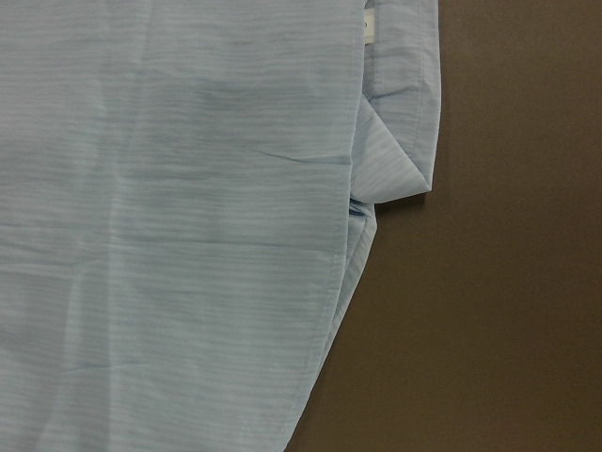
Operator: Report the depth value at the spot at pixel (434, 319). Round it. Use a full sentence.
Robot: The spot at pixel (434, 319) has a depth from the camera of 26 centimetres.
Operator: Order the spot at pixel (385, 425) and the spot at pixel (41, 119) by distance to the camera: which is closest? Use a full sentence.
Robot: For the spot at pixel (385, 425) versus the spot at pixel (41, 119), closer to the camera is the spot at pixel (385, 425).
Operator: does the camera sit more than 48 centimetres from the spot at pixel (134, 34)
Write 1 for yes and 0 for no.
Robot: 0
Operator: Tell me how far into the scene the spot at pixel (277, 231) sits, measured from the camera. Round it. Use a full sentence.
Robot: From the look of it, the spot at pixel (277, 231) is 27 centimetres from the camera.
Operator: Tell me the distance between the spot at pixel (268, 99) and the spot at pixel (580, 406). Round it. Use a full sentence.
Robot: Measured in 3D, the distance from the spot at pixel (268, 99) to the spot at pixel (580, 406) is 26 centimetres.
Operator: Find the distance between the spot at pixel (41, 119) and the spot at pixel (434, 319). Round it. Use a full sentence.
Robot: The direct distance between the spot at pixel (41, 119) and the spot at pixel (434, 319) works out to 30 centimetres.
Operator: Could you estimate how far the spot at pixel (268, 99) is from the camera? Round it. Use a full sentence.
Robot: The camera sees the spot at pixel (268, 99) at a depth of 28 centimetres.
